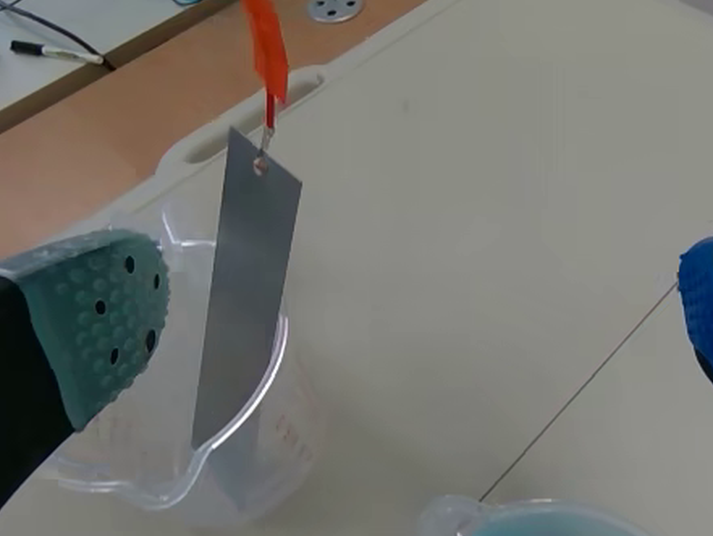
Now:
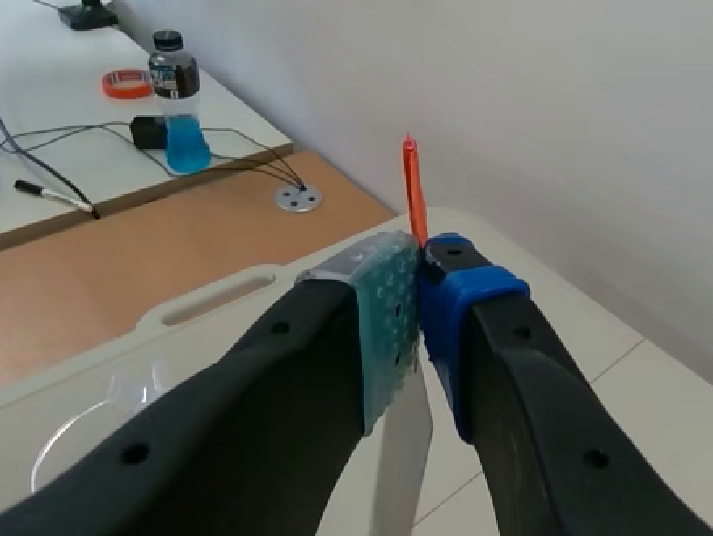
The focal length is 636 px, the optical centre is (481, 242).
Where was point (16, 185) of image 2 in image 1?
[13, 47]
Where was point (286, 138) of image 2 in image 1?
out of view
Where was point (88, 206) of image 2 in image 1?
[97, 57]
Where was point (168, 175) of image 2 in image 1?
[179, 6]
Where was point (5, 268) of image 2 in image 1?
[25, 142]
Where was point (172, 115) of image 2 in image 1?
out of view
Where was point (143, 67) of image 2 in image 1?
out of view
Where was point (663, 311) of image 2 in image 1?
out of view
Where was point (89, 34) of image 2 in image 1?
out of view
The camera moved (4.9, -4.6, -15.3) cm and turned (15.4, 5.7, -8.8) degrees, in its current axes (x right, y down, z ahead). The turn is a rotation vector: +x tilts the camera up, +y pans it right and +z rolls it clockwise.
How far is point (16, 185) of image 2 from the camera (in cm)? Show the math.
Match in image 1: (13, 47)
Lens distortion: too large to triangulate
Depth by eye ≈ 95.2 cm
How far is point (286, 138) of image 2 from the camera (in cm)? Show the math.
Match in image 1: out of view, so can't triangulate
Depth by eye ≈ 116.0 cm
